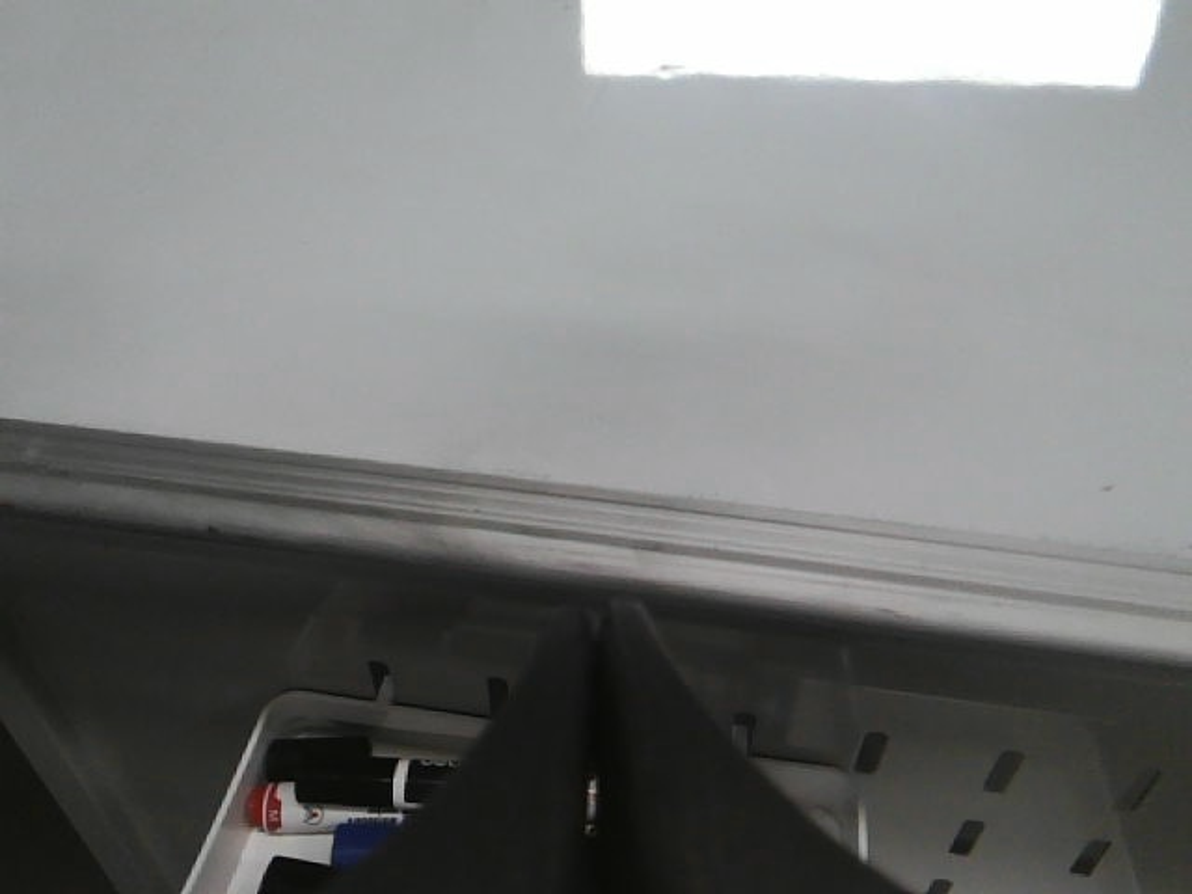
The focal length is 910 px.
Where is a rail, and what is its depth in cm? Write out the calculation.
Position in the image: (745, 531)
Endpoints: (591, 578), (602, 491)
Apparent size = √((602 − 591)² + (578 − 491)²) = 88 px
Real size ≈ 1.9 cm
Depth = focal length × real size ÷ apparent size = 910 × 1.9 ÷ 88 = 19.6 cm
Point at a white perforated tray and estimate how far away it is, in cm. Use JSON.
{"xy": [259, 745], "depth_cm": 31.5}
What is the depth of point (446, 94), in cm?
21.0
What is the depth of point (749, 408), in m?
0.202
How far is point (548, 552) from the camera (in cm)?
20.5
